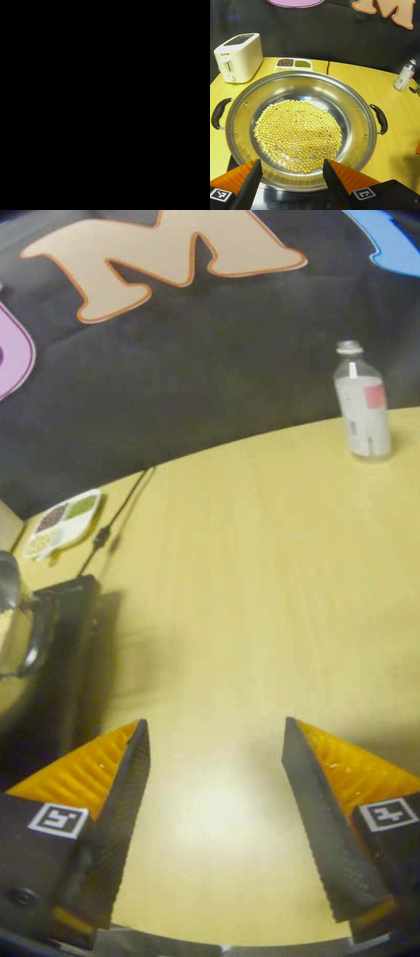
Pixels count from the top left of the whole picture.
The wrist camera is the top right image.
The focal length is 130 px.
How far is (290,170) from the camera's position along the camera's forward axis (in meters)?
0.212

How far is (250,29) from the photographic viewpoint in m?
0.417

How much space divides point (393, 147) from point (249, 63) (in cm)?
56.4

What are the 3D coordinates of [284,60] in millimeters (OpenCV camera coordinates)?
(-130, -232, 540)

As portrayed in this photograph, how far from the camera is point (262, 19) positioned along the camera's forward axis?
39.0cm

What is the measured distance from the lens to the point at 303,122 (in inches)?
11.49

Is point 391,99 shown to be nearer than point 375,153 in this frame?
No

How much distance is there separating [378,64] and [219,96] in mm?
753

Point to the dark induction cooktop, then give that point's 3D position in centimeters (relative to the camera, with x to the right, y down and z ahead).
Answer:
(290, 202), at (-3.5, 21.5, 18.0)

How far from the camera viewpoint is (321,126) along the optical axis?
290mm

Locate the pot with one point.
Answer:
[300, 129]

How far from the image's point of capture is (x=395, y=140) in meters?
0.344

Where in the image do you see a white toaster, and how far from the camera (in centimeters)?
(238, 57), 31.8 centimeters

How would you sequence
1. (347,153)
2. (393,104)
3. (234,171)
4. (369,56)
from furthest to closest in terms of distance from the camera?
(369,56)
(393,104)
(347,153)
(234,171)

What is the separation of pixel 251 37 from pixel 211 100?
0.993 ft

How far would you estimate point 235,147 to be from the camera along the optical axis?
165 millimetres

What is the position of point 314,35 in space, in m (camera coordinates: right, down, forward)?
(0.011, -0.336, 0.477)

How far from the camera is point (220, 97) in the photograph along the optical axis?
353 millimetres

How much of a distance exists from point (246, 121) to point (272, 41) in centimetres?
43.8

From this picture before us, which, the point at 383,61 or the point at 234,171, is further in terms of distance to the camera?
the point at 383,61
